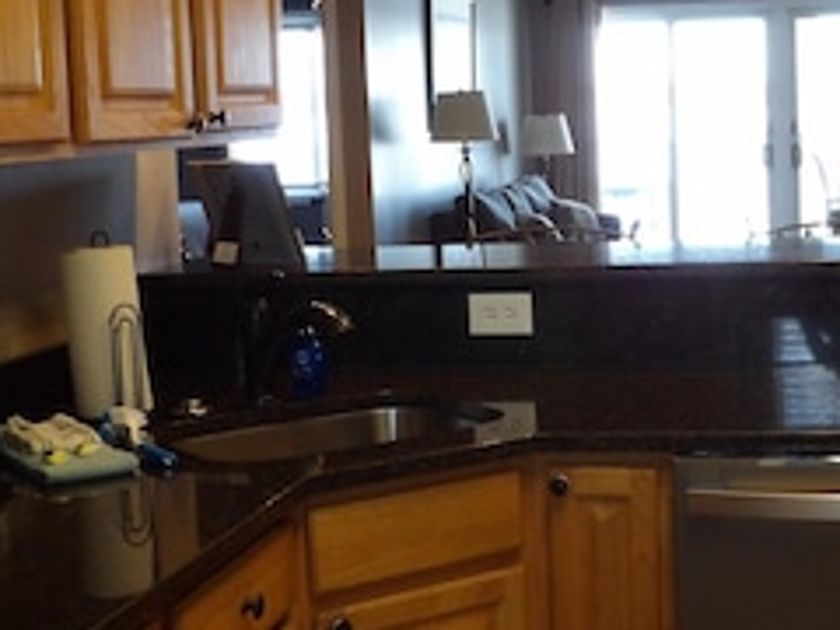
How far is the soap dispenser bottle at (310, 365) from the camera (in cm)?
291.7
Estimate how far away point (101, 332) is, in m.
2.707
